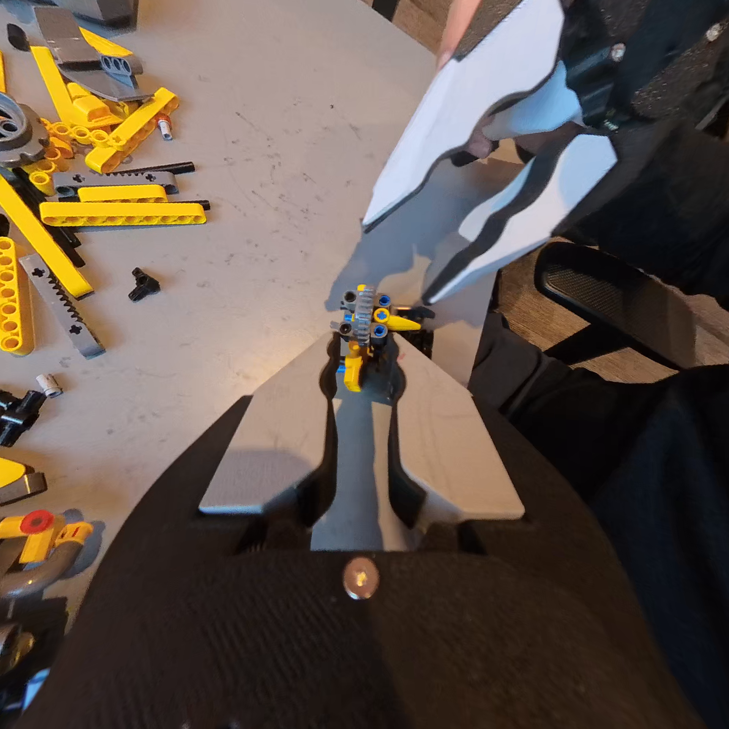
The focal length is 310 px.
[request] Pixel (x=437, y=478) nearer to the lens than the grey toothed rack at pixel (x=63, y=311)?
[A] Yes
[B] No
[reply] A
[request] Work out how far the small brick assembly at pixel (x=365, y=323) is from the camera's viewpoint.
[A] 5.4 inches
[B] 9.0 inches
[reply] A
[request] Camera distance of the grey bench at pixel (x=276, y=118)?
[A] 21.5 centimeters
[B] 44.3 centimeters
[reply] A
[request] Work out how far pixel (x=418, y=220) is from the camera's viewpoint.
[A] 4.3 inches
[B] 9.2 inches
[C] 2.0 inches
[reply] B
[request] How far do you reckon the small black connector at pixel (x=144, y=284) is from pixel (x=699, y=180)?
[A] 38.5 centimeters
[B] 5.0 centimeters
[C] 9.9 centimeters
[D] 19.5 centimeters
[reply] A
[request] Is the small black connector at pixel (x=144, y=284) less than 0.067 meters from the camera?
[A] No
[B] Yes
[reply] A
